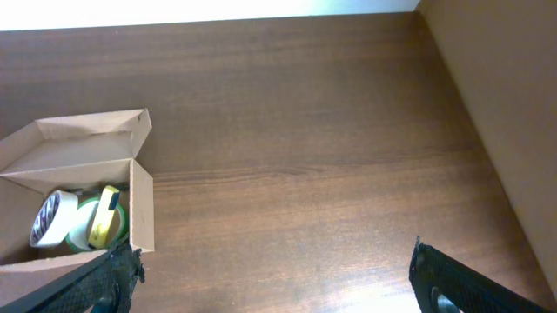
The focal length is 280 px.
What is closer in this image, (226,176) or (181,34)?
(226,176)

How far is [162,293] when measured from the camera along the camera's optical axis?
45.7 cm

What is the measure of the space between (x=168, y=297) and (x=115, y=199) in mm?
181

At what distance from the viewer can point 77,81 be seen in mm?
594

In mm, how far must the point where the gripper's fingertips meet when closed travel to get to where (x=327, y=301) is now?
442

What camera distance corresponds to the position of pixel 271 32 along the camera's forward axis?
2.282 ft

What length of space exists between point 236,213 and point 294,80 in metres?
0.327

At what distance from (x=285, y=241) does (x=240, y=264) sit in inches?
3.42

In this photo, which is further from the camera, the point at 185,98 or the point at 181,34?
the point at 181,34

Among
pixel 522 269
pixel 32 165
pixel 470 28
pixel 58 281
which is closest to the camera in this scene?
pixel 58 281

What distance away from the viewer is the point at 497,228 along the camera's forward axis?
0.554 m

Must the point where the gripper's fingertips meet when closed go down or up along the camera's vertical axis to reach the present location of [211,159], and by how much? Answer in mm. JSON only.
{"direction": "up", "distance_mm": 28}

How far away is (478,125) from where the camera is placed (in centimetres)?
63.5

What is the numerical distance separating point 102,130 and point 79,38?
0.283 metres

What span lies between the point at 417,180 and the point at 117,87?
65.7 centimetres

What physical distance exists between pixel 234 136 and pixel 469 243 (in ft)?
1.648

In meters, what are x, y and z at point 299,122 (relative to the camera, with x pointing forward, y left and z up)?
(0.603, -0.051, 0.072)

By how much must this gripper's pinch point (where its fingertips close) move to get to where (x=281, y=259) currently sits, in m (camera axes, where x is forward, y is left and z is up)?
(0.398, -0.010, -0.146)

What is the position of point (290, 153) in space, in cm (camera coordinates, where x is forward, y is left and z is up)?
(57.3, -2.9, 0.5)

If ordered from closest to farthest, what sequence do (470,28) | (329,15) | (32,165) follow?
(32,165) → (470,28) → (329,15)

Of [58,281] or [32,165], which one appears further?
[32,165]

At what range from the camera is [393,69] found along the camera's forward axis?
686mm

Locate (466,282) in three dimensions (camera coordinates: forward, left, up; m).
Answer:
(0.069, -0.047, -0.031)

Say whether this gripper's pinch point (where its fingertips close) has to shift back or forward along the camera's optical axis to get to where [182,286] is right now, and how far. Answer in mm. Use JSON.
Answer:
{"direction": "forward", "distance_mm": 368}

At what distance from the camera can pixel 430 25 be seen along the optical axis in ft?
2.441

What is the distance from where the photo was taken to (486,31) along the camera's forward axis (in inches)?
23.28

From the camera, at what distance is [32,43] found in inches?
24.47
